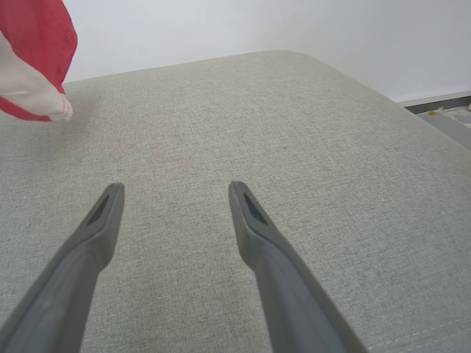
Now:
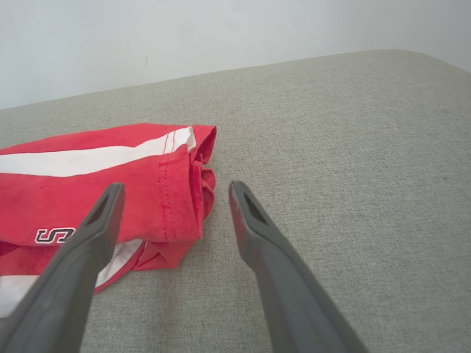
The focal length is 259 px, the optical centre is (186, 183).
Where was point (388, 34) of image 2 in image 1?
[280, 37]
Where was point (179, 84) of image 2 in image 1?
[90, 83]
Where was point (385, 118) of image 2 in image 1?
[252, 105]
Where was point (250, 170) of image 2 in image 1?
[140, 153]
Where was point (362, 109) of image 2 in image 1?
[236, 99]
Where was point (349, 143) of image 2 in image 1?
[221, 126]
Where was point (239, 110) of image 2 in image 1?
[138, 104]
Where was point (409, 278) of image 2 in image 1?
hidden
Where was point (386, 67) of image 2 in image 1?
[266, 65]
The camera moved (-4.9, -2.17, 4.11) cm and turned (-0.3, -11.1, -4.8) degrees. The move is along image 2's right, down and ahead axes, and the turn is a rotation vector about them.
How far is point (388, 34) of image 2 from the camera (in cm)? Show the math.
Same point in image 1: (280, 37)
Lens distortion: too large to triangulate
Estimated depth ≈ 52.2 cm
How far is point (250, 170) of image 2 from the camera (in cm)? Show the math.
Same point in image 1: (140, 153)
Lens distortion: small
Corrected for the turn = (140, 153) rotated by (0.3, 11.1, 4.8) degrees = (193, 150)
Disparity in x = 193 − 250 = -57 px
Pixels from centre = 193 − 186 = 7 px
Depth = (focal length × move right − pixels from centre × move ahead) ÷ disparity = (259 × (-4.9) − 7 × 4.11) ÷ (-57) = (-1269.1 − 28.77) ÷ (-57) = -1297.87 ÷ (-57) = 22.8 cm
